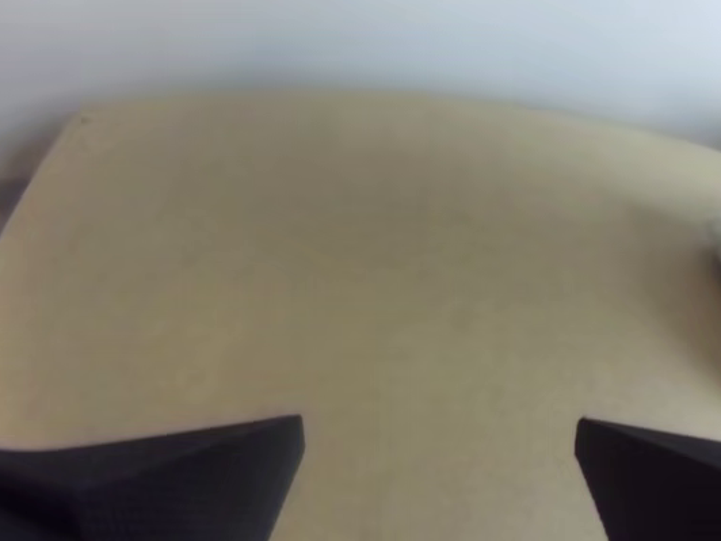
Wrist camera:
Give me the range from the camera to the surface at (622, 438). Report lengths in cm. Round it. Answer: 8 centimeters
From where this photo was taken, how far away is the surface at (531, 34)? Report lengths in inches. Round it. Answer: 17 inches
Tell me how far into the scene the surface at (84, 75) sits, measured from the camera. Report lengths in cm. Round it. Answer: 47 centimeters
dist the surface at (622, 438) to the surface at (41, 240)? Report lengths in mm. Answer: 365 millimeters
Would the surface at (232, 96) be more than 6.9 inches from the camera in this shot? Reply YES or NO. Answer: YES
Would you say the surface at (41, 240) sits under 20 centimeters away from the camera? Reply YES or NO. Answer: NO
